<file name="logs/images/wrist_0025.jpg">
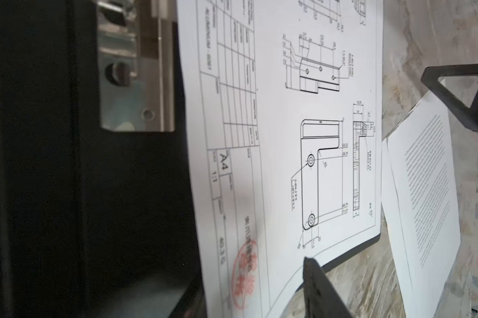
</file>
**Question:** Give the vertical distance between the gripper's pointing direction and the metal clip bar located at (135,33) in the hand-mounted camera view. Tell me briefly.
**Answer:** Approximately 8.3 cm up.

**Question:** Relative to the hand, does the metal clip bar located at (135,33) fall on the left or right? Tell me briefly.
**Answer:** My answer: left.

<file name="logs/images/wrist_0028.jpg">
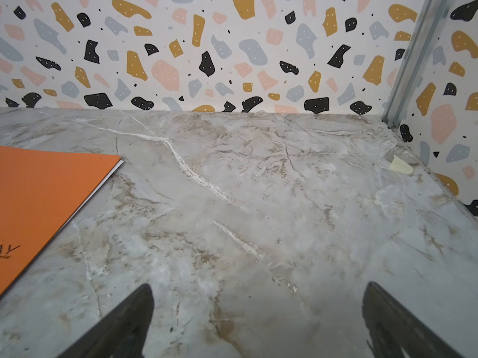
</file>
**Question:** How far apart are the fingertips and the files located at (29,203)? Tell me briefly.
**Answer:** 31.3 cm, roughly.

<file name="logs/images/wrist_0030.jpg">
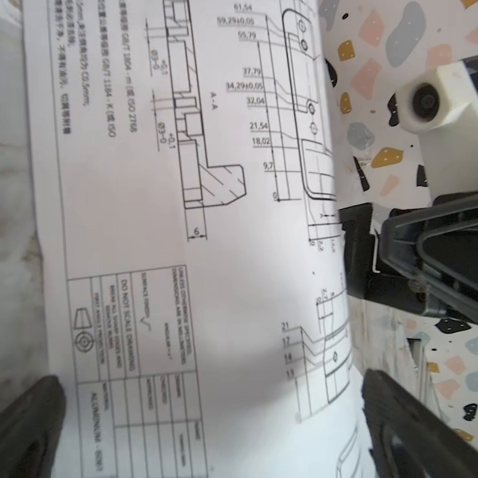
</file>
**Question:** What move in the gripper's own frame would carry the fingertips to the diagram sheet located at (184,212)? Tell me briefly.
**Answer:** Go 0.9 cm left, 4.0 cm up and 3.6 cm forward.

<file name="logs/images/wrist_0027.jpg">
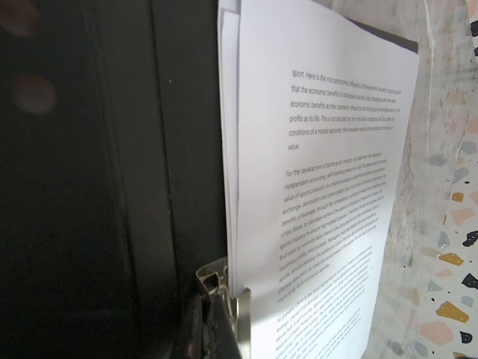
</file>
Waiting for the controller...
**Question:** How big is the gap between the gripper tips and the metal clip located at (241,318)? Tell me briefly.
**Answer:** I'd put it at 3.2 cm.

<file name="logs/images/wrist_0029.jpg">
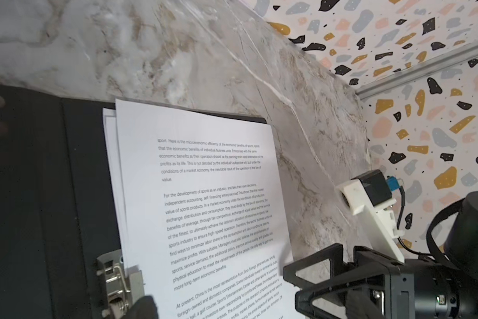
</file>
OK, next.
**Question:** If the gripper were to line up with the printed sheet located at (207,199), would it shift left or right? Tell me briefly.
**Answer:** From what I can see, left.

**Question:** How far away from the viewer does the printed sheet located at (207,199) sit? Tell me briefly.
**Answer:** 25.7 cm, roughly.

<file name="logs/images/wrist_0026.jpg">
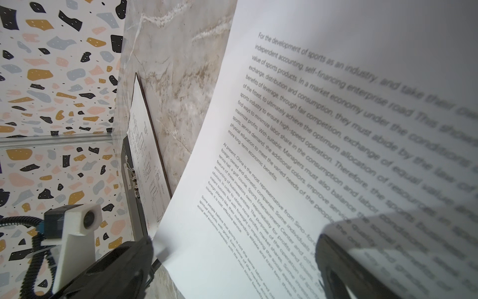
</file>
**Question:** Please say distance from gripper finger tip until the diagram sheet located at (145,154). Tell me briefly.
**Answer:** Close to 33.3 cm.

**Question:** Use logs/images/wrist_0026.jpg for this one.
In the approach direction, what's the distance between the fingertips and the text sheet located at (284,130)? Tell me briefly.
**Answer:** Something like 3.8 cm.

